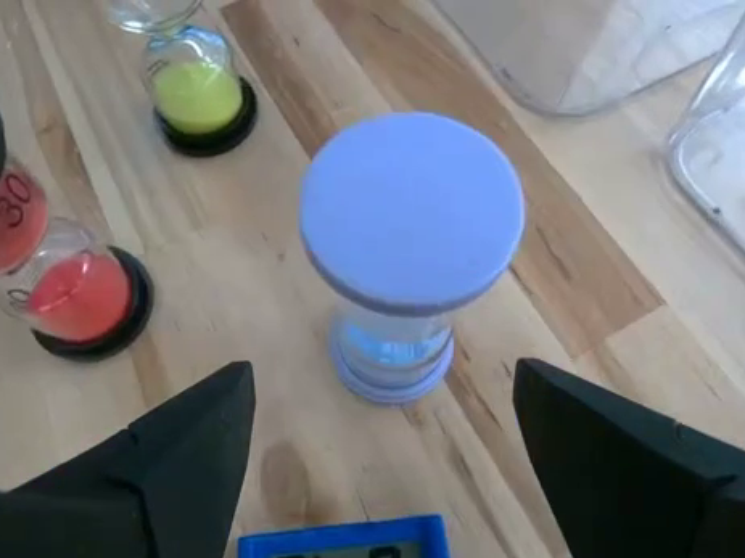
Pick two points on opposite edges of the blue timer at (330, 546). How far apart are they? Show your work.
Physical span ≈ 6.2 cm
Endpoints: (238, 546), (446, 546)
Span in pixels = 446 - 238 = 208 px
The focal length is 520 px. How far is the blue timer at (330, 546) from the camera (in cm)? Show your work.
Distance = focal length · physical span / span in pixels = 520 · 6.2 / 208 = 15.5 cm
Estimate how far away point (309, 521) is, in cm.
17.0
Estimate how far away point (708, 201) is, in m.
0.207
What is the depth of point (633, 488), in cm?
7.1
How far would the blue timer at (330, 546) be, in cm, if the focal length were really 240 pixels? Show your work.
Distance = focal length · physical span / span in pixels = 240 · 6.2 / 208 = 7.2 cm
